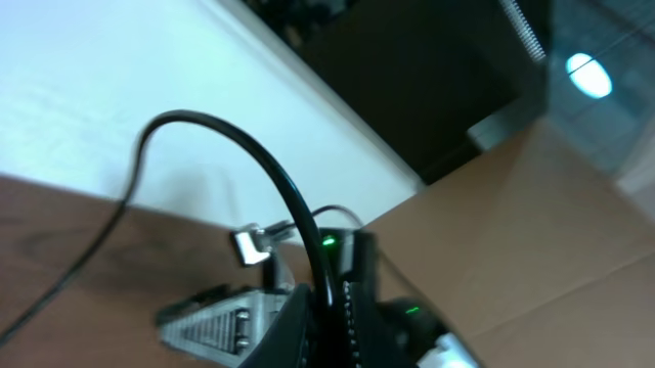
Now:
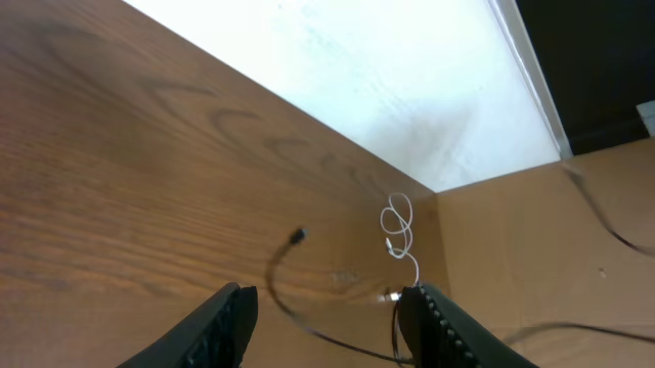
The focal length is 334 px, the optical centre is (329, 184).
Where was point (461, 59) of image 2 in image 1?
[292, 133]
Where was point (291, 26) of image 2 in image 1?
[109, 134]
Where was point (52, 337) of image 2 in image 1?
out of view
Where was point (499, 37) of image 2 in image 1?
[316, 110]
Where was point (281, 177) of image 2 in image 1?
[135, 286]
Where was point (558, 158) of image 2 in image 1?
[414, 192]
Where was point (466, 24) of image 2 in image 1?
[282, 105]
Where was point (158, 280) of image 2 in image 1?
out of view
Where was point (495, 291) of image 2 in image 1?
hidden
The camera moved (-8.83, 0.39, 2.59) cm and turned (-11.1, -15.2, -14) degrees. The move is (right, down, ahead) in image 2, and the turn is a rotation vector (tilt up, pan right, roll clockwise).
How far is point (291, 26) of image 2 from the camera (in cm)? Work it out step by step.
In image 1: (109, 134)
Lens distortion: small
Without the rotation = (109, 134) rotated by (11.1, 15.2, 14) degrees = (234, 36)
Disparity in x = 234 − 291 = -57 px
Pixels from centre = 234 − 329 = -95 px
Depth = (focal length × move right − pixels from centre × move ahead) ÷ disparity = (334 × (-8.83) − (-95) × 2.59) ÷ (-57) = (-2949.22 − (-246.05)) ÷ (-57) = -2703.17 ÷ (-57) = 47.4 cm
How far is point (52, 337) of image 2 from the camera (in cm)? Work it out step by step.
In image 1: out of view, so can't triangulate
Depth ≈ 28.1 cm
